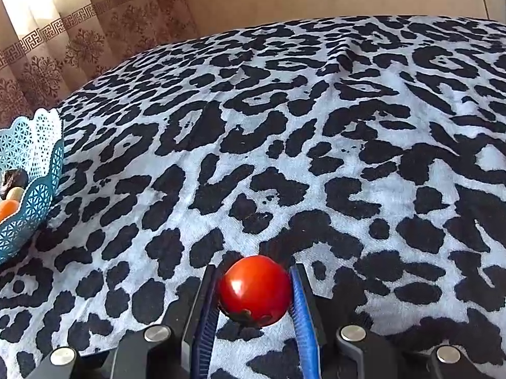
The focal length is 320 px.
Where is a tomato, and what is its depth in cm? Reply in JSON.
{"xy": [256, 288], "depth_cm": 10.9}
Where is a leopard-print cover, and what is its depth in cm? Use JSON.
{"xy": [453, 186], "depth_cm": 16.3}
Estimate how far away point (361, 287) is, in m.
0.140
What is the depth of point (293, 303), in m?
0.115
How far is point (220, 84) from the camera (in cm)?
32.5
